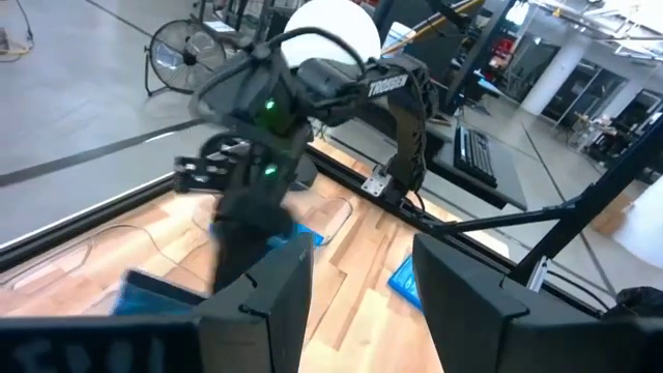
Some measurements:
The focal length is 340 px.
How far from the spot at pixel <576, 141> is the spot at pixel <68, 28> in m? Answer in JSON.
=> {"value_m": 5.785}
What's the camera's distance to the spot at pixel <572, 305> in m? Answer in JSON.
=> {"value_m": 0.751}
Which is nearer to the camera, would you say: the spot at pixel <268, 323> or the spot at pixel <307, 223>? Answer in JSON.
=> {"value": "spot at pixel <268, 323>"}
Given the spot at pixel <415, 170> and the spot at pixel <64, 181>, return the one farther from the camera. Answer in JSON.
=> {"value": "spot at pixel <64, 181>"}
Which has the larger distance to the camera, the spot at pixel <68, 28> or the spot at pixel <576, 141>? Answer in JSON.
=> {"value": "spot at pixel <576, 141>"}
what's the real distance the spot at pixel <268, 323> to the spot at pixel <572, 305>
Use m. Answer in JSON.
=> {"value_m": 0.914}
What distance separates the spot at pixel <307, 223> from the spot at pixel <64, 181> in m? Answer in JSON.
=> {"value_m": 1.616}
